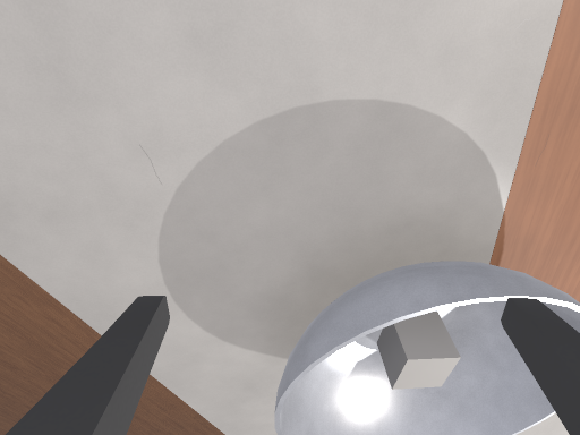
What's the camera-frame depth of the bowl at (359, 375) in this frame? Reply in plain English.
Somewhere near 29.8 centimeters.
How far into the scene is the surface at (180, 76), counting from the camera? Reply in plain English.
Looks like 15.7 centimeters.
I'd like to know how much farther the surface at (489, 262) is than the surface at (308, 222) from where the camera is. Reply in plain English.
About 3.8 centimeters.
